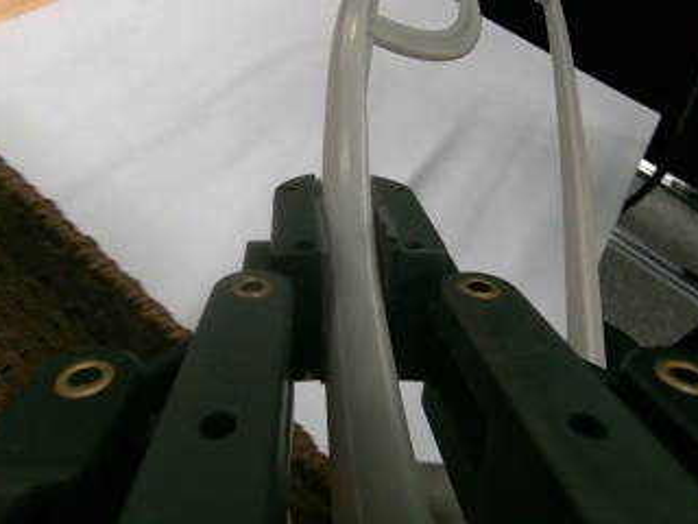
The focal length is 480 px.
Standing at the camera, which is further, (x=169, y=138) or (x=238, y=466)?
(x=169, y=138)

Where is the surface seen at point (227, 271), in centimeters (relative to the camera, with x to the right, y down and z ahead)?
(-7.9, 0.6, 30.1)

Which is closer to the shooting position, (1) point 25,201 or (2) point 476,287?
(2) point 476,287

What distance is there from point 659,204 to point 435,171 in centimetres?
146.9

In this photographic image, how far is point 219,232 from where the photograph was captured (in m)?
0.316

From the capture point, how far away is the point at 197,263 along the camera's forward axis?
0.978 ft

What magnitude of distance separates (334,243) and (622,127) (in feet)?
1.735

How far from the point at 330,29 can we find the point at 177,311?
34.7 cm

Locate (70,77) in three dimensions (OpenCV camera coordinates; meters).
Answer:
(-0.219, -0.145, 0.354)

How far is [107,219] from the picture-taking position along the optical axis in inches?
11.70

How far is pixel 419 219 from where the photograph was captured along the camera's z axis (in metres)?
0.101

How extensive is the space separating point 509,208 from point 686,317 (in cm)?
123.4

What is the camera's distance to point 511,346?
69 mm

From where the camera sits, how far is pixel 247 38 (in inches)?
17.30

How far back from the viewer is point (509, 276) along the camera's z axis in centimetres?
36.6

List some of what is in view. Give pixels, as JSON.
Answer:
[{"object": "pale bar", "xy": [341, 99]}]

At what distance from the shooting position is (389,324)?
0.091 metres

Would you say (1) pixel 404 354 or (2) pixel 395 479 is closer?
(2) pixel 395 479
